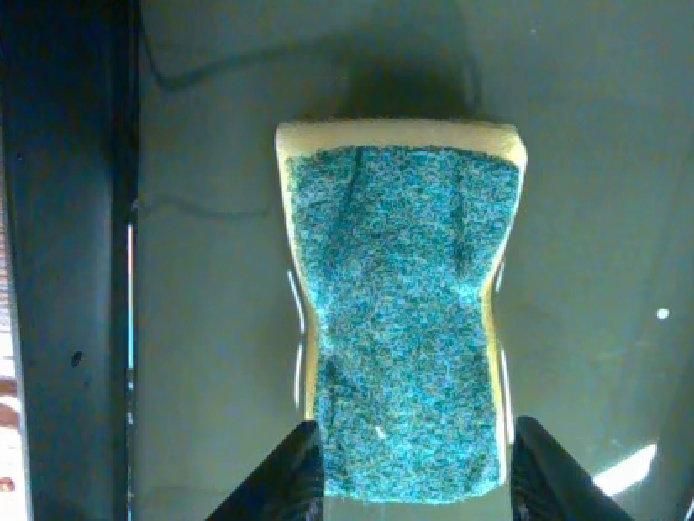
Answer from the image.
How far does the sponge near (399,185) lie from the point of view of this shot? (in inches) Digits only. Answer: 4
